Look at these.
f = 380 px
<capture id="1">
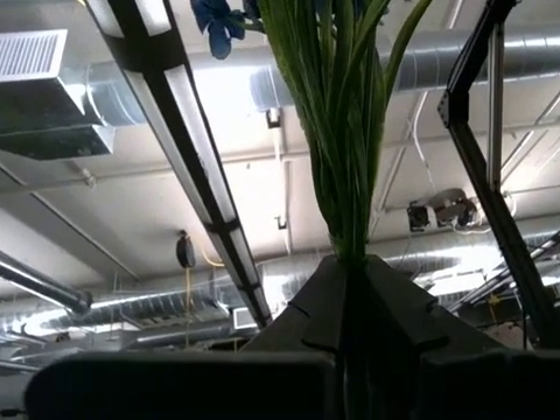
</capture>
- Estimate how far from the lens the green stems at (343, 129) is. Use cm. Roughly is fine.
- approx. 11 centimetres
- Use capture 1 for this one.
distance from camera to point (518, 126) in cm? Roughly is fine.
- approx. 295 centimetres
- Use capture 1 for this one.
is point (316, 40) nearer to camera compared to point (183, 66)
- yes
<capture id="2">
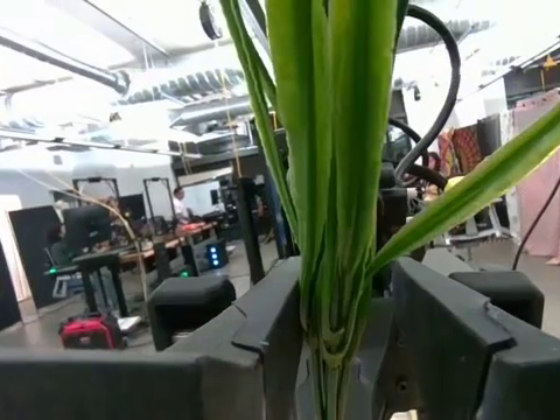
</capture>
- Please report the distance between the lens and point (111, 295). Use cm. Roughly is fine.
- approx. 472 centimetres
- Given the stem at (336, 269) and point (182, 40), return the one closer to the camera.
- the stem at (336, 269)
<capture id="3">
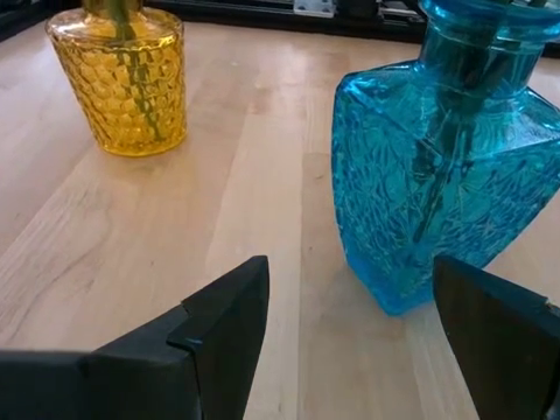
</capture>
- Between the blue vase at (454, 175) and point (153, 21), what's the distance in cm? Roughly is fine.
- approx. 21 centimetres
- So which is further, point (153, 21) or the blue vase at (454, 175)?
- point (153, 21)
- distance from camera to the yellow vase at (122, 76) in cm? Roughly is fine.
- approx. 23 centimetres
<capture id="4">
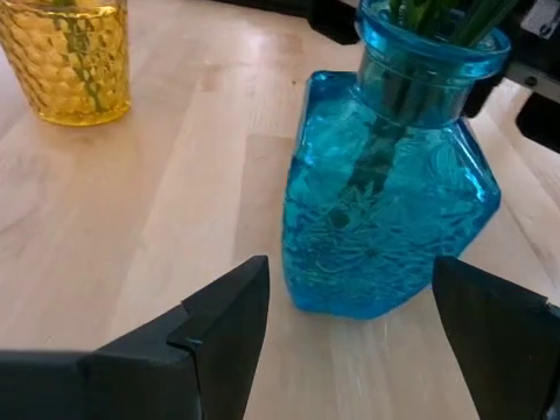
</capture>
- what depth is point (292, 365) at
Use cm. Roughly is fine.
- approx. 16 centimetres
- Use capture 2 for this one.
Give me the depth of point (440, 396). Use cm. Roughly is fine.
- approx. 8 centimetres
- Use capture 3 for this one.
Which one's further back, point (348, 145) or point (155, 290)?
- point (155, 290)
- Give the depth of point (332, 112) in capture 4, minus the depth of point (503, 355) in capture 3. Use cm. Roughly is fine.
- 5 centimetres
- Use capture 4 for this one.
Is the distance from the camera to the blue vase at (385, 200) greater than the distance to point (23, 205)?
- no
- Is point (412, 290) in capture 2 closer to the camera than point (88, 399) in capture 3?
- no
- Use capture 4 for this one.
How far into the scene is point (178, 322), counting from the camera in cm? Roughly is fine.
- approx. 7 centimetres
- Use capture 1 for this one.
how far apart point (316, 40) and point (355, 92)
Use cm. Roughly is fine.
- approx. 2 centimetres
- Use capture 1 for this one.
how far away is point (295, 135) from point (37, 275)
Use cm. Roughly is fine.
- approx. 315 centimetres
